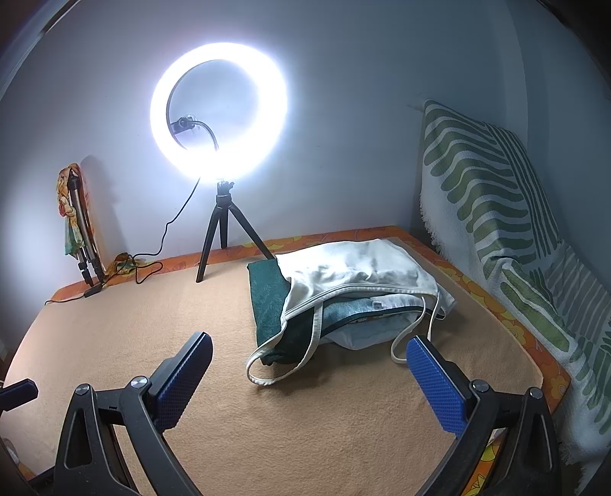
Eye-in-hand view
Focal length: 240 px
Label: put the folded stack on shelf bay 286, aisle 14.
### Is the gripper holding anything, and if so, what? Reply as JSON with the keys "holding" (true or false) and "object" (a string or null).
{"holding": false, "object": null}

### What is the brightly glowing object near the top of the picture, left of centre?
A ring light on a tripod

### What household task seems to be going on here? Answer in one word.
Laundry

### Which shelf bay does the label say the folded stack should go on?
The folded stack should go on shelf bay 286.

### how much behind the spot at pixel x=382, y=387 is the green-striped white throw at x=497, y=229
Depth-wise, the green-striped white throw at x=497, y=229 exceeds the spot at pixel x=382, y=387 by 7.3 inches.

